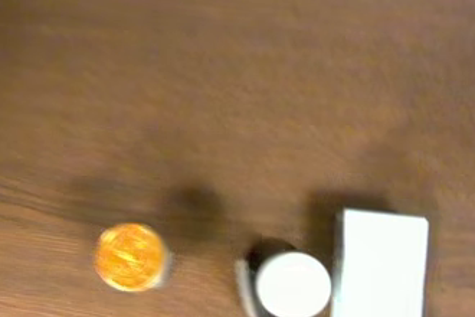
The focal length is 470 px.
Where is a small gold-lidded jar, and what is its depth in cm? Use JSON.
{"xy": [133, 254], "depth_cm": 27.8}
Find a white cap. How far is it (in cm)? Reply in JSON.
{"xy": [292, 275], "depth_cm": 21.0}
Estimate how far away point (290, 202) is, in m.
0.33
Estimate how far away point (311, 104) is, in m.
0.34
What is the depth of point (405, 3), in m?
0.34
